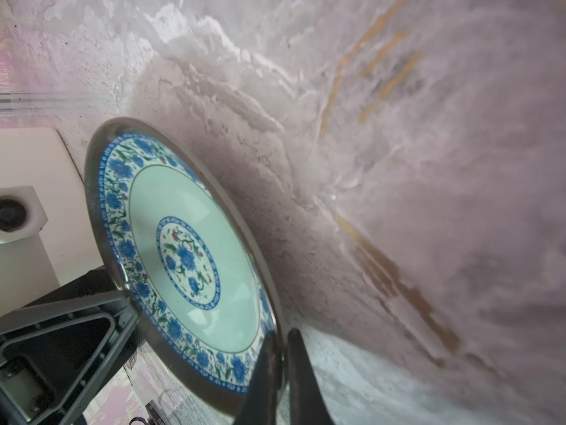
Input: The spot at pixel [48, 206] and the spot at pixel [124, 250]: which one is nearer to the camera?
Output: The spot at pixel [124, 250] is closer to the camera.
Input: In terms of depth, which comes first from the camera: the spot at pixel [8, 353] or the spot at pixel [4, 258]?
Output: The nearer one is the spot at pixel [8, 353].
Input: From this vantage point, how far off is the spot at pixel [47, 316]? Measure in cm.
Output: The camera is 12.2 centimetres from the spot at pixel [47, 316].
